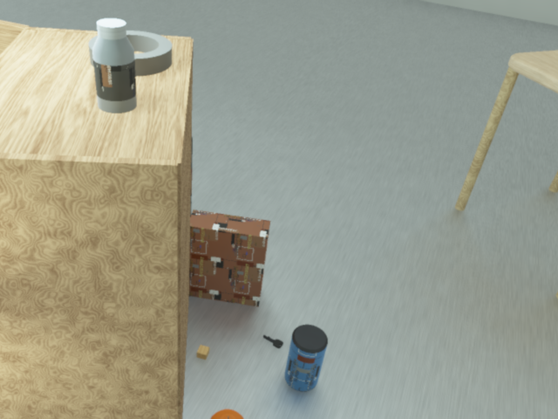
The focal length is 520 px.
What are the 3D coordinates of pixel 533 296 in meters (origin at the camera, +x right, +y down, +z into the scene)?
(0.616, 0.211, 1.300)

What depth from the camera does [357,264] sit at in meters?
1.317

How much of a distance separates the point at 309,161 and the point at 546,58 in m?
0.710

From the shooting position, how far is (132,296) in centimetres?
60.8

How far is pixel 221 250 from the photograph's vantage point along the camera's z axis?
1.075 meters

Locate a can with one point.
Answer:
[305,357]

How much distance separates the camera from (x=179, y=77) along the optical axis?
686 millimetres

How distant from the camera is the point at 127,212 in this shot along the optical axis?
53.6cm

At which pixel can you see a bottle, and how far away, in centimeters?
[114,67], 55.3 centimeters

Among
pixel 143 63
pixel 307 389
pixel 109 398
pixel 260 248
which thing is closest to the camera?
pixel 143 63

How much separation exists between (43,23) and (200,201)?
167.7 centimetres

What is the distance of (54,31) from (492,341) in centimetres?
105.5

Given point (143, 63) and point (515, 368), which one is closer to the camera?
point (143, 63)

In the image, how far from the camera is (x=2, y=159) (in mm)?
485

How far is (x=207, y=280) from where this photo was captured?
1.128 meters

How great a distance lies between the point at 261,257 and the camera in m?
1.076

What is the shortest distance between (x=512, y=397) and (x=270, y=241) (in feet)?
2.083

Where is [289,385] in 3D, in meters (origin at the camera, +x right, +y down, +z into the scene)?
(0.019, 0.337, 1.001)

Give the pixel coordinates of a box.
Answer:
(227, 257)

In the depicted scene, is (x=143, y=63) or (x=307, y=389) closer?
(x=143, y=63)
